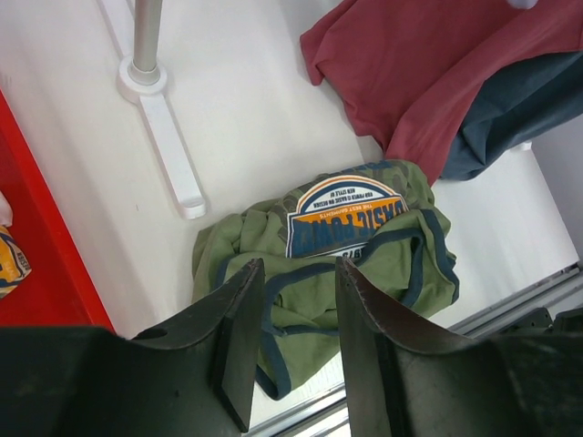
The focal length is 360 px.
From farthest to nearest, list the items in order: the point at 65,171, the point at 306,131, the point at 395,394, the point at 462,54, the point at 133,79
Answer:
1. the point at 306,131
2. the point at 462,54
3. the point at 133,79
4. the point at 65,171
5. the point at 395,394

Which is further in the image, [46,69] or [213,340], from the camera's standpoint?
[46,69]

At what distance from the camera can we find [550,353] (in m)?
0.032

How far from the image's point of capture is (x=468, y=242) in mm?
590

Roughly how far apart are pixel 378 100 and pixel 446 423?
0.543 metres

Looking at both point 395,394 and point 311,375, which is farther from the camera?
point 311,375

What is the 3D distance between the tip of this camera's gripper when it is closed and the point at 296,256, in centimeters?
28.6

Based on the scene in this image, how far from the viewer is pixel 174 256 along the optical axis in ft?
1.350

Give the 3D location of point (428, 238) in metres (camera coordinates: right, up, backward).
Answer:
(0.167, -0.024, -0.449)

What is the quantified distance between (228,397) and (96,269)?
0.363 m

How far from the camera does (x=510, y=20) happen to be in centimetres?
38.9

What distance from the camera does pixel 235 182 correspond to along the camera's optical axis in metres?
0.463

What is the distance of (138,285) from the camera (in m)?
0.389

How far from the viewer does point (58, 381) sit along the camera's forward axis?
3.1 centimetres

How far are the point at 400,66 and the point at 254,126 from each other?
0.222 m

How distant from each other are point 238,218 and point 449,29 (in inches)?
14.07

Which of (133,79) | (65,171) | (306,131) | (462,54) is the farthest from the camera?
(306,131)

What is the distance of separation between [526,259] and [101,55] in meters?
0.741

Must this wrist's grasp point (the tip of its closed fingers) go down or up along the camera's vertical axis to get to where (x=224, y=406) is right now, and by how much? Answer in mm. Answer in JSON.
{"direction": "down", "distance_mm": 19}

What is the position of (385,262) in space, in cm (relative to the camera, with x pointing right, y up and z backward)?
(11.6, -5.6, -46.1)

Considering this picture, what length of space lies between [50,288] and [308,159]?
346 millimetres

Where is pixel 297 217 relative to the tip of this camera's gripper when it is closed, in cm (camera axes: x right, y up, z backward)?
(0.1, 2.2, -27.9)

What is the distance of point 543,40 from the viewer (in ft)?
1.263

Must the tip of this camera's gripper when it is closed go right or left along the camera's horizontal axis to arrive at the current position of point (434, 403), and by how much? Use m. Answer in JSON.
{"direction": "right", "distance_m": 0.017}

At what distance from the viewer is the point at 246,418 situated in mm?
100

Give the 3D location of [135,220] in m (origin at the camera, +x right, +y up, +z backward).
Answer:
(-0.184, -0.002, -0.405)

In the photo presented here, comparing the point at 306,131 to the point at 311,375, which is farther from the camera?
the point at 306,131
